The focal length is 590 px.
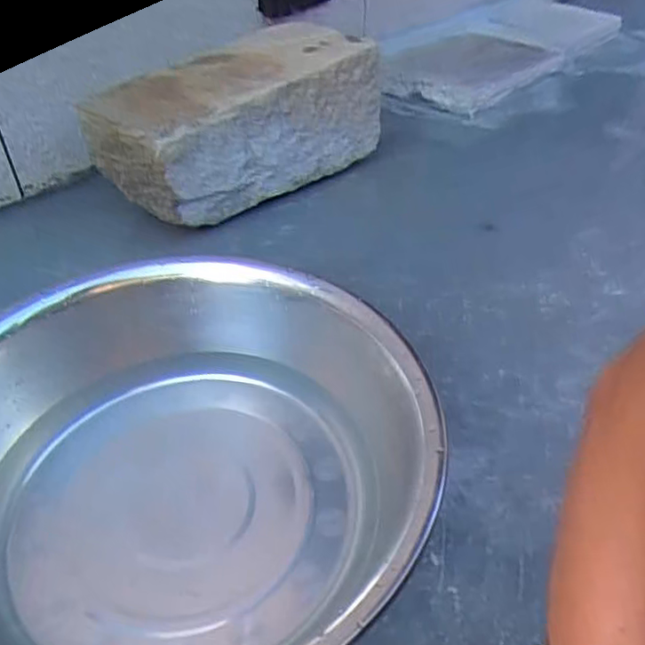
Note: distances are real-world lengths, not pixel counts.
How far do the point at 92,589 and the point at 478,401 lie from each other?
394mm

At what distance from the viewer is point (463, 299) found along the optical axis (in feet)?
2.43

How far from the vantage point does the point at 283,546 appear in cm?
48.6

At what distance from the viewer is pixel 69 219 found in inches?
36.95

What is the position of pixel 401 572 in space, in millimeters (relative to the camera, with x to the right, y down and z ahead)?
(46, 147, 349)

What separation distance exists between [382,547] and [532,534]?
13.8 cm

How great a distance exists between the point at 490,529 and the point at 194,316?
345mm

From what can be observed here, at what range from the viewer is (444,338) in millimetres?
687

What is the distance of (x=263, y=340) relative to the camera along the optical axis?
1.989 feet

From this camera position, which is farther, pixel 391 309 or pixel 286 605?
pixel 391 309

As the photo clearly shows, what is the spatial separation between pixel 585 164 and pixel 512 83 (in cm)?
24.4

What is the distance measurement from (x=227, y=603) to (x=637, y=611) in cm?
29.5

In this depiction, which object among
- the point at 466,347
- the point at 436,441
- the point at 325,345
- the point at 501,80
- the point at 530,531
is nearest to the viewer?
the point at 436,441

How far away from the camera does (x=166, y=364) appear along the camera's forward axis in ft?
2.01

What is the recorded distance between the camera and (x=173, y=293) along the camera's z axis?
0.59 metres

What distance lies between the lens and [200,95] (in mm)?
777

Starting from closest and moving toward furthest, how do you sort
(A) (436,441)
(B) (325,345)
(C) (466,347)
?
(A) (436,441)
(B) (325,345)
(C) (466,347)

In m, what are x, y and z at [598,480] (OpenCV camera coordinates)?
(0.135, 0.077, 0.289)

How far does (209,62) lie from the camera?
85.0 cm

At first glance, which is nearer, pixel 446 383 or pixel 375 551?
pixel 375 551

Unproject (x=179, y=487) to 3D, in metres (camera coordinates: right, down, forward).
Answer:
(-0.129, 0.149, 0.535)

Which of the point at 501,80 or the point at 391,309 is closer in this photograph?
the point at 391,309

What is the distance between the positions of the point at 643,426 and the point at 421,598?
26.0 cm
